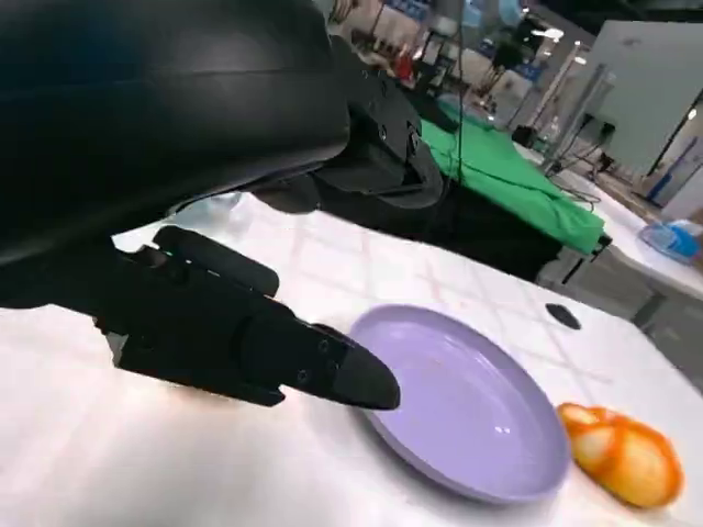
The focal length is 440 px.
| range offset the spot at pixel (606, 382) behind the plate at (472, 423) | 166 mm |
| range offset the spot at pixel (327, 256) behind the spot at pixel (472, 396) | 116 mm |
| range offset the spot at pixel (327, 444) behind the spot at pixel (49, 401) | 52 mm |
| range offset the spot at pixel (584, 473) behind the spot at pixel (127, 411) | 116 mm |
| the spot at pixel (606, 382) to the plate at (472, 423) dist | 267 mm |
